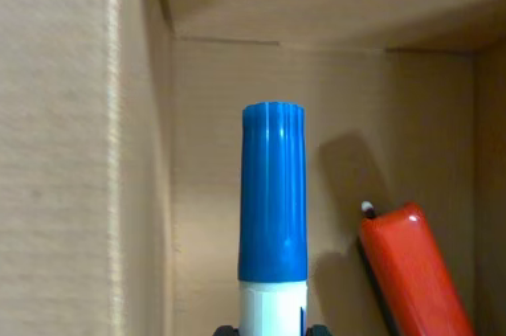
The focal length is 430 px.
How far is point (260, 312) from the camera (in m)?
0.09
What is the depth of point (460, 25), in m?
0.15
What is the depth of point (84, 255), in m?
0.07
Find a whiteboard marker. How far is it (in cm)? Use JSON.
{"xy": [272, 240], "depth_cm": 8.8}
